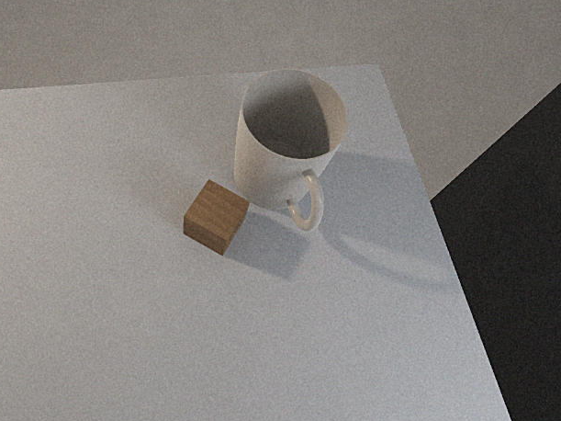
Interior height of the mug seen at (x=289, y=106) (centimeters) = 10.5
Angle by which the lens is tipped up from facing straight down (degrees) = 26
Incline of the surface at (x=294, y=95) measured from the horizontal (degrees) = 88
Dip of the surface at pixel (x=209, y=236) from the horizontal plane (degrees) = 89
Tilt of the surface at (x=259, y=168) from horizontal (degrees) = 88
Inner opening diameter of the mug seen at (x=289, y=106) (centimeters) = 8.8
